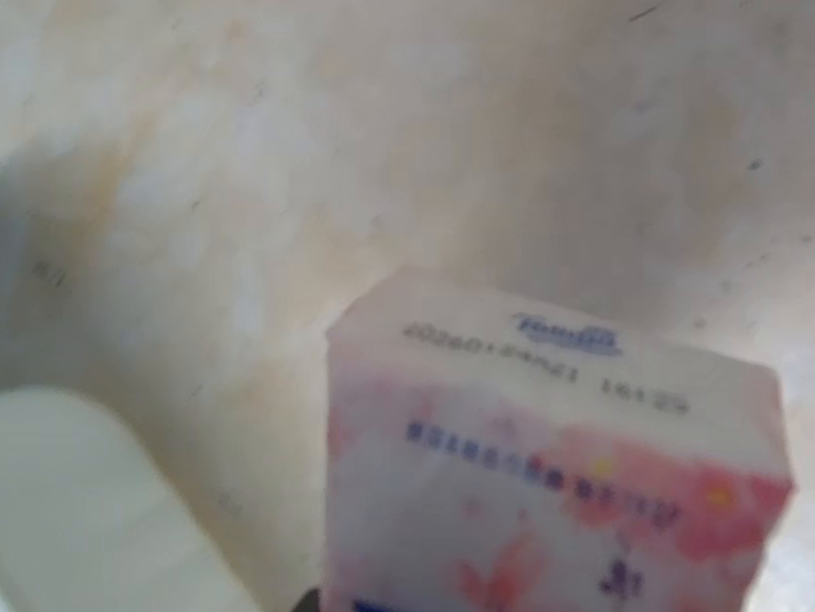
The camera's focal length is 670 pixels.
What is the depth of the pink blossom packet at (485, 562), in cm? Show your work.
Real span ≈ 4.0 cm
Edge pixels: (326, 558), (756, 570)
Span in pixels = √((756 - 326)² + (570 - 558)²) = 430 px
Depth = focal length × real span / span in pixels = 670 × 4.0 / 430 = 6.2 cm
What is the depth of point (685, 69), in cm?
15.3
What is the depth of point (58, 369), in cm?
20.4
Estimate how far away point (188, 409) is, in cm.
19.3
